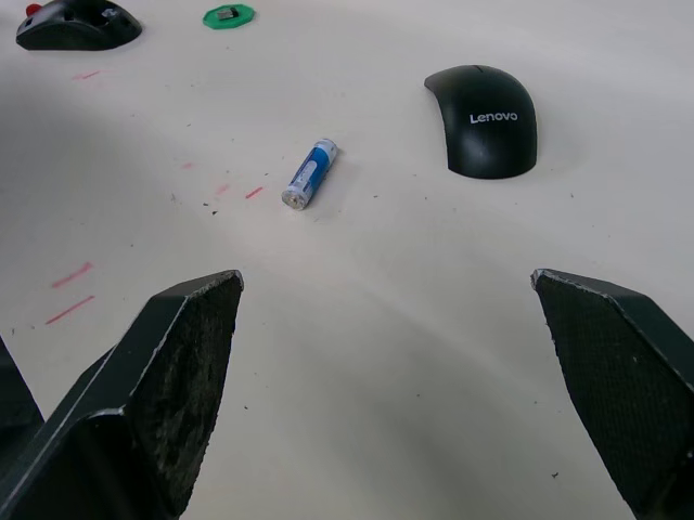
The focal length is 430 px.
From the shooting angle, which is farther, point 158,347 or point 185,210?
point 185,210

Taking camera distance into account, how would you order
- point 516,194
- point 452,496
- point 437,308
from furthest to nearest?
1. point 516,194
2. point 437,308
3. point 452,496

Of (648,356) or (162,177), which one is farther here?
(162,177)

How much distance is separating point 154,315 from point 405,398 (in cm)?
10.8

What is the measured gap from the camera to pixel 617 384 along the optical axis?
0.071 meters

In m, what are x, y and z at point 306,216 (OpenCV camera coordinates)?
(-0.021, -0.019, 0.220)

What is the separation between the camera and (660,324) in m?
0.067

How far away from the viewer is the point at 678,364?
0.060 m

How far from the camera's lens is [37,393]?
169mm

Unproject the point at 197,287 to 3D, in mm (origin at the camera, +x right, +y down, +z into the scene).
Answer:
(-28, 7, 79)

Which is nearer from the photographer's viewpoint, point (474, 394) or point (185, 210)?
point (474, 394)

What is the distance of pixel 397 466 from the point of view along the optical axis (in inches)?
5.34

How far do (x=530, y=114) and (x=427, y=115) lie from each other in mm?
62

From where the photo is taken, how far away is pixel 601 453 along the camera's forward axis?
0.076m

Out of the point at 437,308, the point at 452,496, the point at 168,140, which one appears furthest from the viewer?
the point at 168,140

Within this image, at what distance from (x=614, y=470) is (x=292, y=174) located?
0.205m

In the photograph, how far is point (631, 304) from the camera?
7.2cm

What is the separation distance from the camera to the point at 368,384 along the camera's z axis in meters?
0.157

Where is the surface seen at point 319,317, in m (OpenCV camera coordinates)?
(-0.012, 0.027, 0.177)

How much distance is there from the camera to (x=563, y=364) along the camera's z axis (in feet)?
0.295

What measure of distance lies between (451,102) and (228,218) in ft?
0.468

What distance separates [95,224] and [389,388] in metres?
0.181

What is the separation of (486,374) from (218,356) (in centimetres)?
10.2
